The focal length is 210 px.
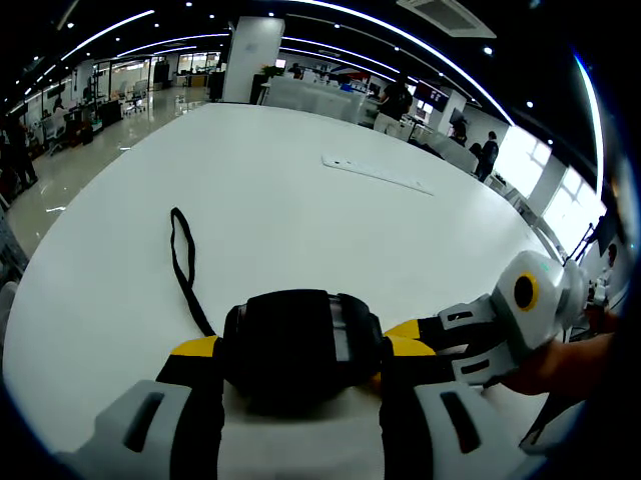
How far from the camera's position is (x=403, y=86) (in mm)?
2045

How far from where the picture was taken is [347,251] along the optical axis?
235mm

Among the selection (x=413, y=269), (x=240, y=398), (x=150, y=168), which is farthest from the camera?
(x=150, y=168)

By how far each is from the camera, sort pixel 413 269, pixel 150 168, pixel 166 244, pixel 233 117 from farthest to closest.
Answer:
1. pixel 233 117
2. pixel 150 168
3. pixel 413 269
4. pixel 166 244

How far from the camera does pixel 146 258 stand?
0.525 feet

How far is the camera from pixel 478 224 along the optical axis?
44.0 centimetres

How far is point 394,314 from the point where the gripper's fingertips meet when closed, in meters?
0.106

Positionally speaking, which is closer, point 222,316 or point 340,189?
point 222,316

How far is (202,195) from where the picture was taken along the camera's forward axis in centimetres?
24.4

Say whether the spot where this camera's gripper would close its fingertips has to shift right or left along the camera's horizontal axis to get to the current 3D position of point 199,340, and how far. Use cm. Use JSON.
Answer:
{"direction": "left", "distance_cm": 6.3}

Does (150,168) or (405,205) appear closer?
(150,168)

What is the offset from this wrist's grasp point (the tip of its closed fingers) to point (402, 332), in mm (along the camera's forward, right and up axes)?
(32, 68, -12)

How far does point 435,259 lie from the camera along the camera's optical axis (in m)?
0.269

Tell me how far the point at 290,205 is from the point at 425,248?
7.97 inches

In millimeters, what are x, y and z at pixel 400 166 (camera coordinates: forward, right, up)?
(539, 252, 222)

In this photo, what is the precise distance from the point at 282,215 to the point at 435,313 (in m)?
0.213

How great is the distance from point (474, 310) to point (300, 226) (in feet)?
0.672

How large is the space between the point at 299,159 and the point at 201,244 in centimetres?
26.9

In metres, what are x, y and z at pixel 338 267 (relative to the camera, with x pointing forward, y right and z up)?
(0.214, 0.027, -0.024)

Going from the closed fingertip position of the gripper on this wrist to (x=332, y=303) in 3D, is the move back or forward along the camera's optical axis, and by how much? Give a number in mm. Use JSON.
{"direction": "back", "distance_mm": 32}

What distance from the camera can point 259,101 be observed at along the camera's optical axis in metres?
2.769

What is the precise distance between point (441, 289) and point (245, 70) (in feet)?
17.308

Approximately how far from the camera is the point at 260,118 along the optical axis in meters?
0.581

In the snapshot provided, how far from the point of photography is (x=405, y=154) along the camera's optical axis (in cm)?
68.8

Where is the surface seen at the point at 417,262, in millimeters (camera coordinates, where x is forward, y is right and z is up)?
(253, 138, -24)

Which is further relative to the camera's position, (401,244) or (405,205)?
(405,205)

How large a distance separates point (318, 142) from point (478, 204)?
60.3cm
